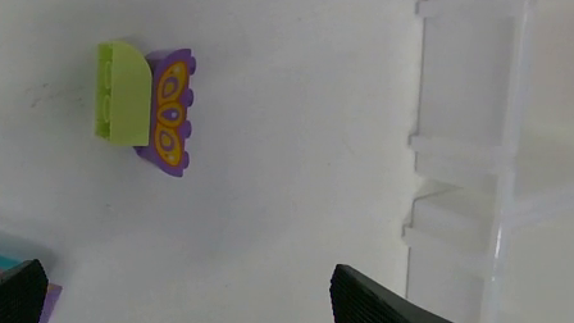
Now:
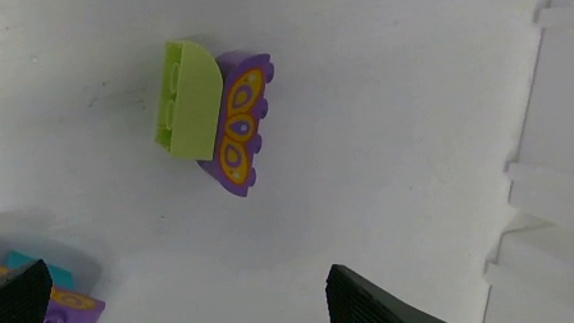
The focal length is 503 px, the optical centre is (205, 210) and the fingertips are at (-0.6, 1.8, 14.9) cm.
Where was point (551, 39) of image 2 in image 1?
[432, 26]
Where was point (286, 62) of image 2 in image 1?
[207, 58]
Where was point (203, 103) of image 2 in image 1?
[136, 96]
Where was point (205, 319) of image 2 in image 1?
[157, 299]
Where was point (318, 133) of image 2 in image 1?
[241, 119]
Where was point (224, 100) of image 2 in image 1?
[155, 91]
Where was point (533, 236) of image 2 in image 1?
[441, 199]
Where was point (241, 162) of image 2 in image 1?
[174, 145]
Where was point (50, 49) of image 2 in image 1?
out of view
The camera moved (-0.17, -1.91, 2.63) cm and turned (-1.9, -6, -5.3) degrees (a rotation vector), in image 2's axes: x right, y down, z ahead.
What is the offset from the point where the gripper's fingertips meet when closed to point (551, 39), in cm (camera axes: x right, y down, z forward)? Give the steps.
Same point in image 1: (432, 26)
Lens distortion: small, but the parallax is too slight for a reliable depth
Depth ≈ 27.8 cm
Right of the camera ≈ 19.4 cm
Down from the camera ≈ -9.6 cm
From the fingertips = (right, down, depth) - fingertips = (19.4, -9.6, 27.8) - (-0.6, 1.8, 14.9) = (20.0, -11.4, 12.9) cm
Between the fingers? no
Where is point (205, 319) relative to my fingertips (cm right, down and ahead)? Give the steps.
Same point in image 1: (157, 299)
Lens distortion: small
Corrected for the turn = (157, 299) rotated by (1.9, 6, 5.3) degrees = (203, 279)
Parallax in y = 279 - 319 = -40 px
Pixels from centre = 279 - 210 = 69 px
Depth = (focal length * move down - pixels from centre * move ahead) / parallax = (503 * (-1.91) - 69 * 2.63) / (-40) = (-960.73 - 181.47) / (-40) = -1142.2 / (-40) = 28.6 cm
Right of the camera = (x - centre x) * depth / focal length = (205 - 205) * 28.6 / 503 = 0.0 cm
Down from the camera = (y - centre y) * depth / focal length = (319 - 210) * 28.6 / 503 = 6.2 cm
From the fingertips = (right, down, depth) - fingertips = (0.0, 6.2, 28.6) - (-0.6, 1.8, 14.9) = (0.6, 4.4, 13.7) cm
Between the fingers? no
